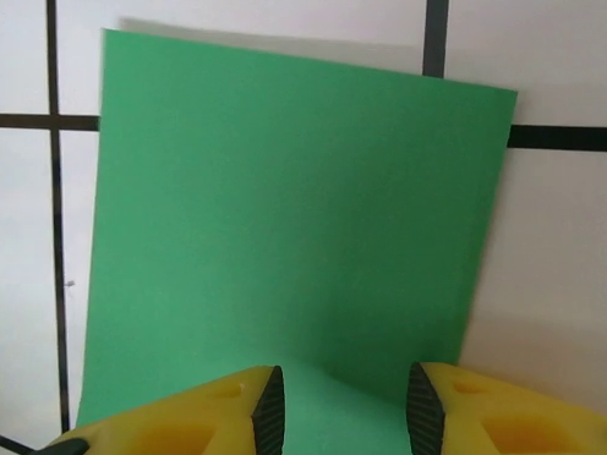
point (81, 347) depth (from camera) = 14 cm
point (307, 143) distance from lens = 10 cm
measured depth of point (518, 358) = 8 cm
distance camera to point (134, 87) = 12 cm
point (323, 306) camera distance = 10 cm
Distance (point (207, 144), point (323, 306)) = 4 cm
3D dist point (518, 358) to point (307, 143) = 6 cm
